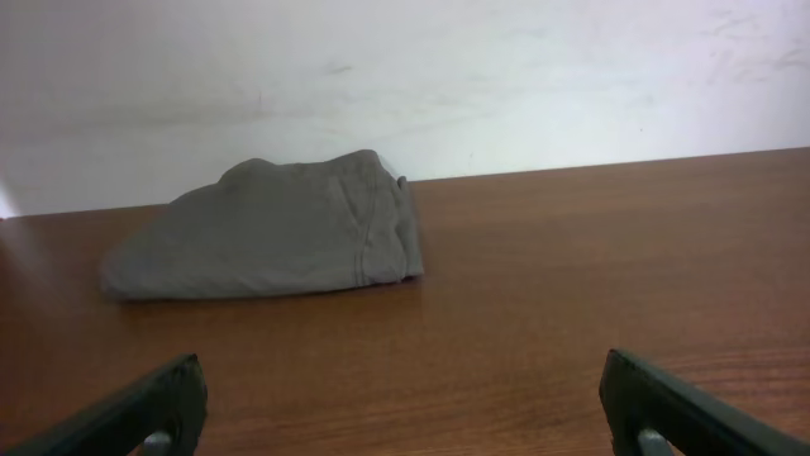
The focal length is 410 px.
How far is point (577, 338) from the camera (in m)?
0.337
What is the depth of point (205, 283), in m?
0.397
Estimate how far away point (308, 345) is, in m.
0.348
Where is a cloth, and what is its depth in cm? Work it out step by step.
Pixel: (301, 227)
Endpoints: (130, 236), (414, 216)
Size in the image = √((414 − 130)² + (236 − 216)²) = 285 px
Actual size ≈ 31.5 cm
Depth = focal length × actual size / size in the image = 410 × 31.5 / 285 = 45.3 cm
